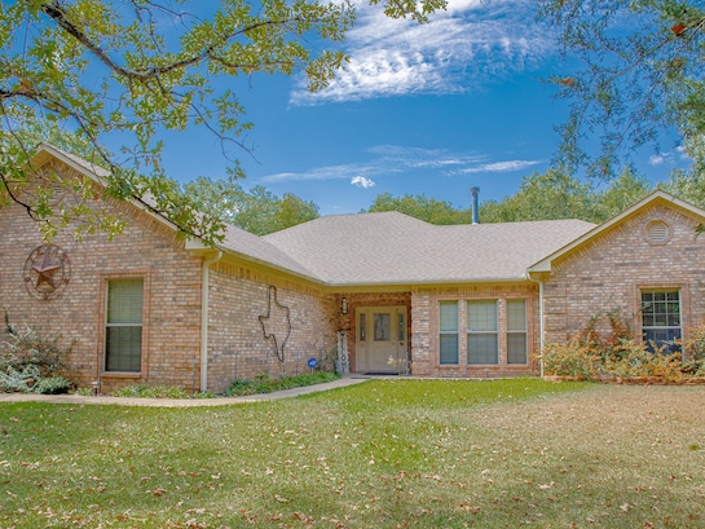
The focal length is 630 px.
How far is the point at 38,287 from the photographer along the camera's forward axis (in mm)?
12696

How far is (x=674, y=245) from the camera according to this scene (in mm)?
14892

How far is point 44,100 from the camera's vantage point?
4.93 m

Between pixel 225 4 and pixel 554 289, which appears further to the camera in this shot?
pixel 554 289

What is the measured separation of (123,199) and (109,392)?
27.2 ft

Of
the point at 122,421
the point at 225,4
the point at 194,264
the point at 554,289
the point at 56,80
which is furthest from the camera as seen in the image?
the point at 554,289

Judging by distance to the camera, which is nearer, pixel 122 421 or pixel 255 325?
pixel 122 421

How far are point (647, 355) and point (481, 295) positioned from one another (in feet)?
13.4

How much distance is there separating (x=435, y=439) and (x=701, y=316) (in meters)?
10.1

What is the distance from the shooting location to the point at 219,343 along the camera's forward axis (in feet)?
39.1

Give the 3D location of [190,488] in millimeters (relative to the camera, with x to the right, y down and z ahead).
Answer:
(-1379, 1908, 5389)

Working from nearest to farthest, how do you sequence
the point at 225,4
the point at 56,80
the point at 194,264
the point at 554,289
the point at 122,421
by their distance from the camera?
the point at 56,80 → the point at 225,4 → the point at 122,421 → the point at 194,264 → the point at 554,289

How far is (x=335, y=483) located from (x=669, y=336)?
12.0m

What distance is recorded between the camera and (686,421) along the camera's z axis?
865 centimetres

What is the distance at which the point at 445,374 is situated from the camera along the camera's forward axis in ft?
53.9

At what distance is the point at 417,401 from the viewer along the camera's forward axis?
1077cm

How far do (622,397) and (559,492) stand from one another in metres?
6.69

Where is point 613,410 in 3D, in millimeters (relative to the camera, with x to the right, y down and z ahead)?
(3962, 2217, 9634)

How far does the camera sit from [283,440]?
7.33 metres

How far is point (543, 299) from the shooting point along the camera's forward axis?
15485 millimetres

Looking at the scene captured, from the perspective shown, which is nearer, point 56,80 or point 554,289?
point 56,80

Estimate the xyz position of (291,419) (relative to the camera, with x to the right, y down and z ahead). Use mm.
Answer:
(-835, 2130, 8685)

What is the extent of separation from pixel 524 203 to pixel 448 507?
116 feet
